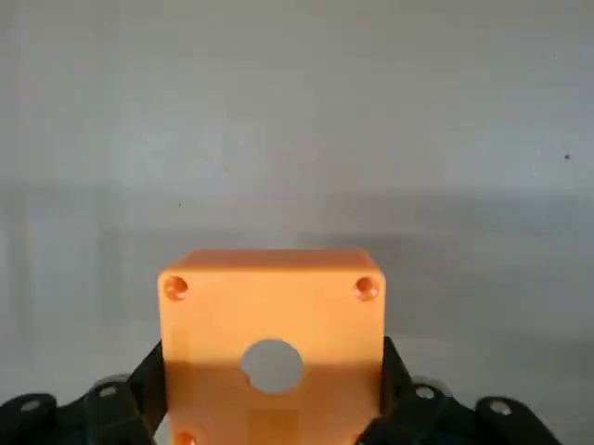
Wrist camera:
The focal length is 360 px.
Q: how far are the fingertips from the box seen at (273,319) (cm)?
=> That's about 4.1 centimetres.
